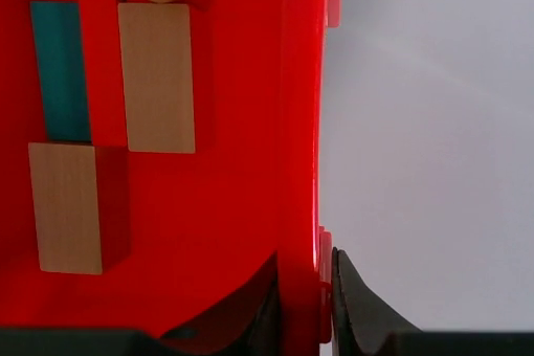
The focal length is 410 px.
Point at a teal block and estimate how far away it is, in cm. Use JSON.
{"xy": [57, 21], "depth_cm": 14.5}
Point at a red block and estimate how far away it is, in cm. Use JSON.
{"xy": [98, 10], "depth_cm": 13.8}
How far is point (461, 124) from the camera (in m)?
0.42
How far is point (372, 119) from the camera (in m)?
0.44
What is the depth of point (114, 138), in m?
0.15
